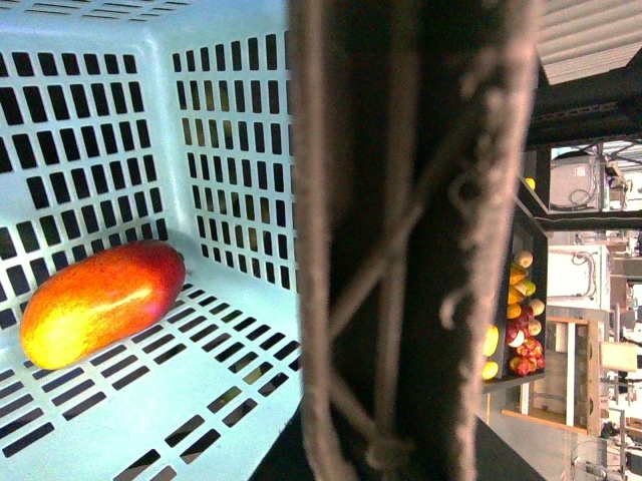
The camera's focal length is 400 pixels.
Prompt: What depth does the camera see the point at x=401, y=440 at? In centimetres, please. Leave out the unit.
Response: 5.7

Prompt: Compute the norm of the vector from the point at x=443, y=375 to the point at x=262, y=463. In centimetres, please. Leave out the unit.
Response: 2.9

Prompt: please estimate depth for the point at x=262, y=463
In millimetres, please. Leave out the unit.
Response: 56

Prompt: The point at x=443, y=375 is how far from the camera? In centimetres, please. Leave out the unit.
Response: 5.7

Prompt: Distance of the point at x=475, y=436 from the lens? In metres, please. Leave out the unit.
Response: 0.060

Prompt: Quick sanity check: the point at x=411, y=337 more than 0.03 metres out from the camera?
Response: yes

